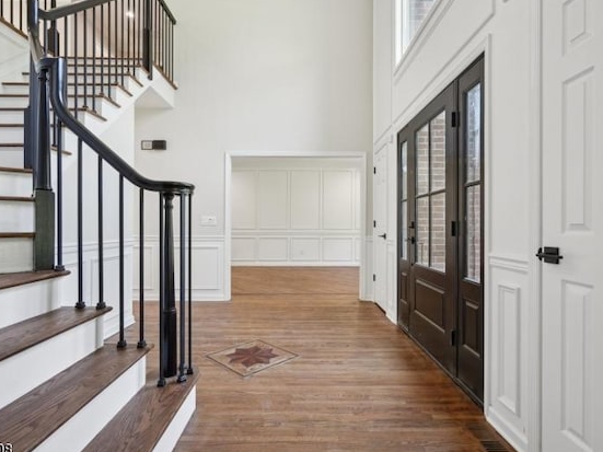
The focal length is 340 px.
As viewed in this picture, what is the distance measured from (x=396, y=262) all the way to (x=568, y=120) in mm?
2360

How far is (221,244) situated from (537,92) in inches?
155

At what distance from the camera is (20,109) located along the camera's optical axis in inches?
103

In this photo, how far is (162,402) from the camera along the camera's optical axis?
1548 mm

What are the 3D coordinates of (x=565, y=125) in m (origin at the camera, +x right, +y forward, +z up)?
(1.01, 1.29, 0.39)

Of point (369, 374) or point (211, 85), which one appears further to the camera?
point (211, 85)

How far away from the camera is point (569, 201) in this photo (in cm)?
128

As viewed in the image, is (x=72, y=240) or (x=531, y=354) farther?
(x=72, y=240)

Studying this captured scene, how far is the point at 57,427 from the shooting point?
3.36 feet

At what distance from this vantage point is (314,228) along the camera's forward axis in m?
8.33

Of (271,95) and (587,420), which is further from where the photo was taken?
(271,95)

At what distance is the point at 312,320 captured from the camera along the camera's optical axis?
3.72 metres

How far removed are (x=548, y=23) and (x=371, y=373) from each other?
219 cm

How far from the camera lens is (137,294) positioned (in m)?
4.73

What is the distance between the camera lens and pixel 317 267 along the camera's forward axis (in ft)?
26.3

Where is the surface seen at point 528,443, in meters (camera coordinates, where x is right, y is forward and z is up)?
(1.00, 1.50, -0.96)

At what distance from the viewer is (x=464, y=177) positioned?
7.03ft

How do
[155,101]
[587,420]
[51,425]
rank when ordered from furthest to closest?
[155,101]
[587,420]
[51,425]

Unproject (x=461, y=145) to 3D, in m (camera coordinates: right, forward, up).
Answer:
(1.02, 2.17, 0.52)

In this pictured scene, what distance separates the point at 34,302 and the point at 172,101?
3.70m

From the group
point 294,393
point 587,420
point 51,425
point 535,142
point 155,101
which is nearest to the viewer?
point 51,425

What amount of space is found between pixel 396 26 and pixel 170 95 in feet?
9.51

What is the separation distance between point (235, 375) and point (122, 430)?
1.09 m
